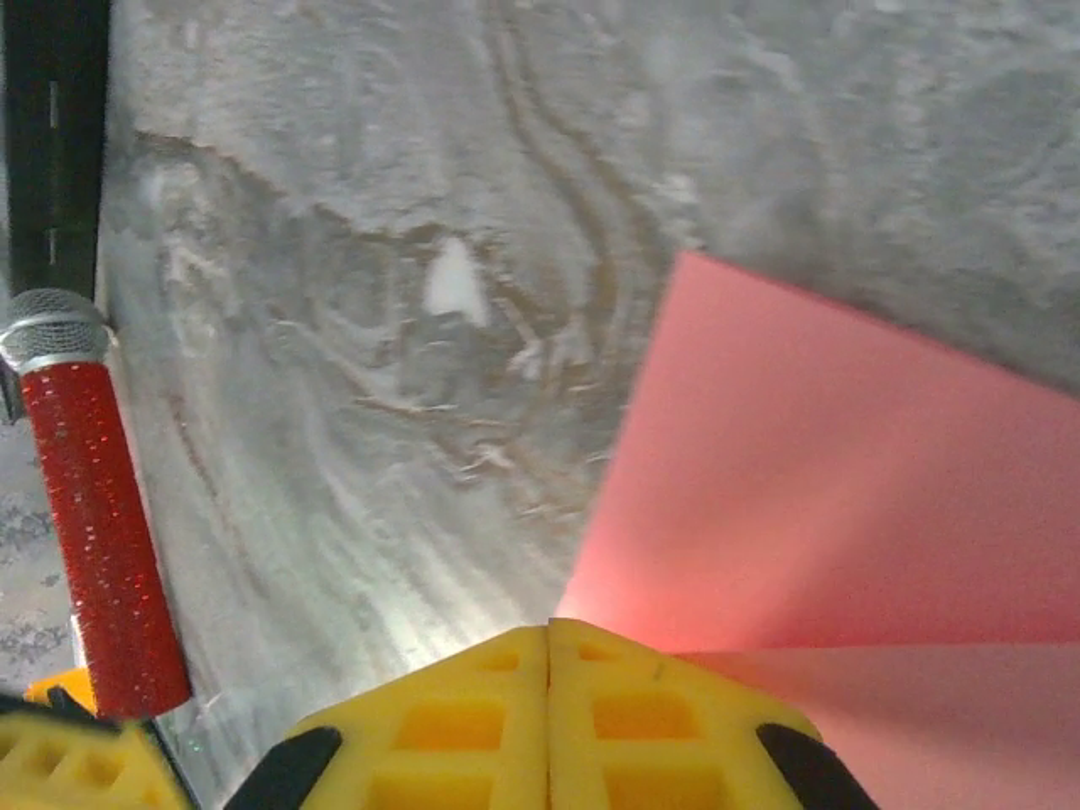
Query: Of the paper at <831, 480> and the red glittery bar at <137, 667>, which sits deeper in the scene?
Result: red glittery bar
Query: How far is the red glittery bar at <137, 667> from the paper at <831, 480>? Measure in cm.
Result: 35.2
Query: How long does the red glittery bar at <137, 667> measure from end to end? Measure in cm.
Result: 18.4
